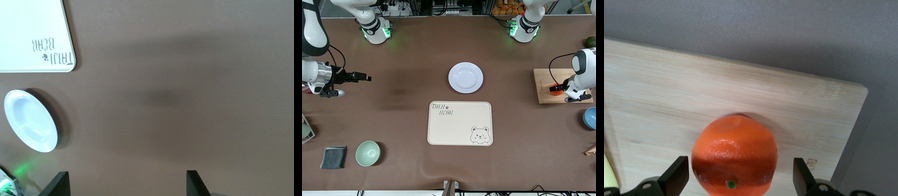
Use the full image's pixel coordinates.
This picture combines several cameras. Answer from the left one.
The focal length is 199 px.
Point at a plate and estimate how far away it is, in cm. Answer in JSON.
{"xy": [29, 121], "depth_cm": 65.4}
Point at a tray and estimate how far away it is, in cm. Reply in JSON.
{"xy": [25, 23], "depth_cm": 50.2}
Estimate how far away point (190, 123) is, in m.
0.42
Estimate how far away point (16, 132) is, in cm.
67.1
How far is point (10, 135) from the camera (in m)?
0.77
